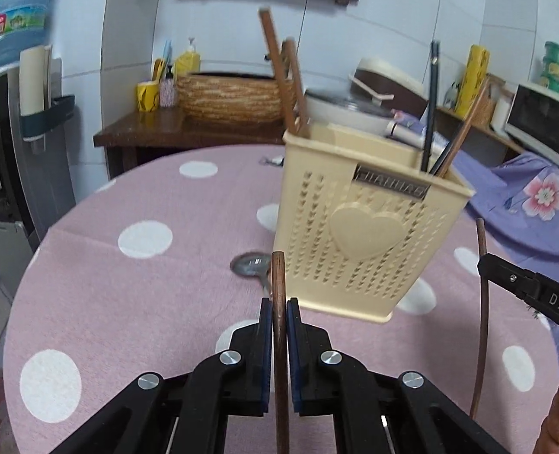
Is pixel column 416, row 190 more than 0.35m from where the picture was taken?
No
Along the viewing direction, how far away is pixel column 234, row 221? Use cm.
Maybe 34.6cm.
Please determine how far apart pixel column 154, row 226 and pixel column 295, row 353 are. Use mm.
288mm or so.
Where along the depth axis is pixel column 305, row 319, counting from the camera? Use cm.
Somewhere near 23.9cm.
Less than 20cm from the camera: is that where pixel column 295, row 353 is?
Yes
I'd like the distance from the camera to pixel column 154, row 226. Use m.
Somewhere near 0.314m.
